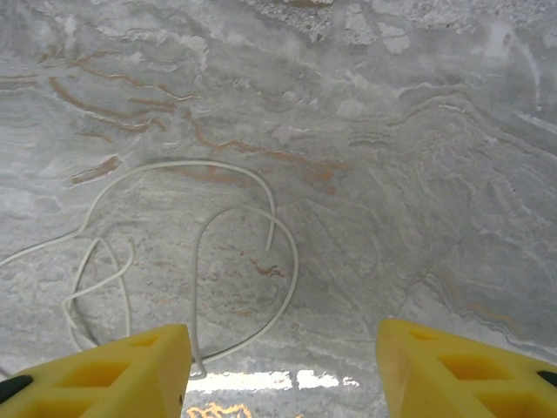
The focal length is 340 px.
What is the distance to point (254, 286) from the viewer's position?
0.489 feet

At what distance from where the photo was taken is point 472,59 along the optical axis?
152mm

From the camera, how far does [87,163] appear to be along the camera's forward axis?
15.5cm

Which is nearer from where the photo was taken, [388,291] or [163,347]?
[163,347]

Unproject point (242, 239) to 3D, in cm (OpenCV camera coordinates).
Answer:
(-1.6, 1.3, 15.0)

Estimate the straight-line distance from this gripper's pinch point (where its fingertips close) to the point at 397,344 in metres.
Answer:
0.030

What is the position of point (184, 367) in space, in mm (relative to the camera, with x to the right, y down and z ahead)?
(-25, 42, 90)

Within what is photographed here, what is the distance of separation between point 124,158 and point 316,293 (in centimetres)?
10.6

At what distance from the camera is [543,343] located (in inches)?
5.66

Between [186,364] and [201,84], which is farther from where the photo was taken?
[201,84]

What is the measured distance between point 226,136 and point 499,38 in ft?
0.430

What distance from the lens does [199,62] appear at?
0.511ft

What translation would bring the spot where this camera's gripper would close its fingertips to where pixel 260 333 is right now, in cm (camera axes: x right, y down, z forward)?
(-0.9, 1.8, 5.4)

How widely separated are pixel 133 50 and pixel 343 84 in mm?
99

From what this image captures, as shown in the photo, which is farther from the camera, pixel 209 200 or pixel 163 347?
pixel 209 200

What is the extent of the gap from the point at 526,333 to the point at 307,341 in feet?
0.307

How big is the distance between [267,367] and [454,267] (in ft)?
0.302

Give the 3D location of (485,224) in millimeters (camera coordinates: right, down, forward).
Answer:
(90, 6, 147)

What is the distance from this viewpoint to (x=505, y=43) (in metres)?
0.152

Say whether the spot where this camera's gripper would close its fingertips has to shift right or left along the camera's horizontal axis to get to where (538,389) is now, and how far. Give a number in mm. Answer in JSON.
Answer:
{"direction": "right", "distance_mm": 43}

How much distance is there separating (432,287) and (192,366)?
11.0 centimetres

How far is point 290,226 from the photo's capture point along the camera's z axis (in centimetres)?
15.0

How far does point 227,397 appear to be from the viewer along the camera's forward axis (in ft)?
0.481

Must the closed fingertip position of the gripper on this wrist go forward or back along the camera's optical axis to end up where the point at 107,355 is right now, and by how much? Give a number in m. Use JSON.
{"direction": "back", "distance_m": 0.021}

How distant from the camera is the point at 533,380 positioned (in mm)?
60
